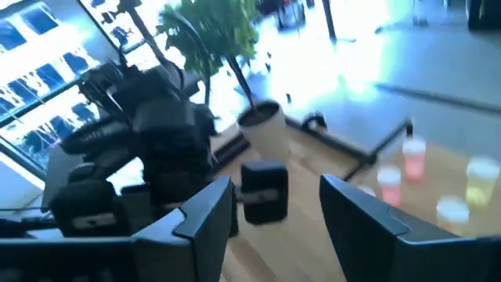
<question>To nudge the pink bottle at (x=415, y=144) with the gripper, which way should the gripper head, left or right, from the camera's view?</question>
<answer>right</answer>
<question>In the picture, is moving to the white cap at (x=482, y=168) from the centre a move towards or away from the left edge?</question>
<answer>away from</answer>
